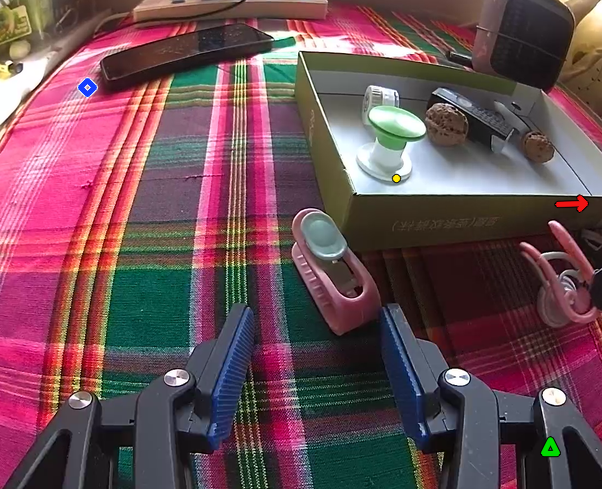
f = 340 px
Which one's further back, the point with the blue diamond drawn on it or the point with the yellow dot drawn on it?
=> The point with the blue diamond drawn on it.
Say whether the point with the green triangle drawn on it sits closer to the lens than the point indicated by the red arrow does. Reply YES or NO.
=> YES.
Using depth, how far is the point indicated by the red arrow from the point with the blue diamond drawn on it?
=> Approximately 0.386 m.
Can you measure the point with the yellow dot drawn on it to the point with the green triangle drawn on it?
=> Approximately 0.157 m.
